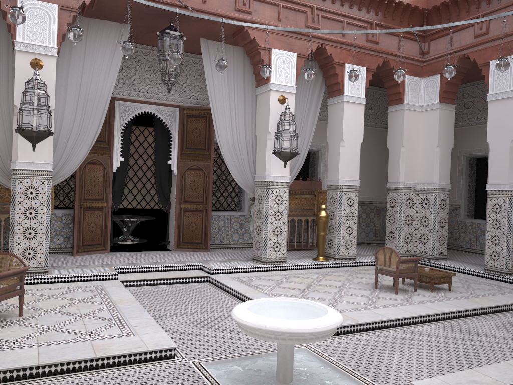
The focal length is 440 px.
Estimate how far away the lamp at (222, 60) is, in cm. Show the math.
Opposite edges: (222, 18), (226, 67)
Physical size: about 32.8 cm
Size in pixels = sqrt((226 - 222)^2 + (67 - 18)^2) = 49 px
Depth = focal length * physical size / size in pixels = 440 * 32.8 / 49 = 294.5 cm
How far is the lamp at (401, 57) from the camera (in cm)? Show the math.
Opposite edges: (402, 33), (395, 79)
Physical size: about 31.5 cm
Size in pixels = sqrt((402 - 395)^2 + (79 - 33)^2) = 47 px
Depth = focal length * physical size / size in pixels = 440 * 31.5 / 47 = 294.9 cm
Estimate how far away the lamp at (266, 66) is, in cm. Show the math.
Opposite edges: (266, 26), (270, 73)
Physical size: about 32.3 cm
Size in pixels = sqrt((270 - 266)^2 + (73 - 26)^2) = 47 px
Depth = focal length * physical size / size in pixels = 440 * 32.3 / 47 = 302.4 cm
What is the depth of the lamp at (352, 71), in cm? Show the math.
Opposite edges: (354, 30), (354, 82)
Physical size: about 36.5 cm
Size in pixels = 82 - 30 = 52 px
Depth = focal length * physical size / size in pixels = 440 * 36.5 / 52 = 308.8 cm
